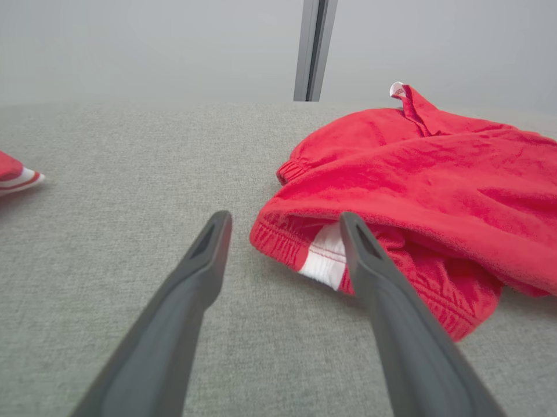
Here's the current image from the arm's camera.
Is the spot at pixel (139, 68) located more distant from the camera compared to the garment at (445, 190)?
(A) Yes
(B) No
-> (A) Yes
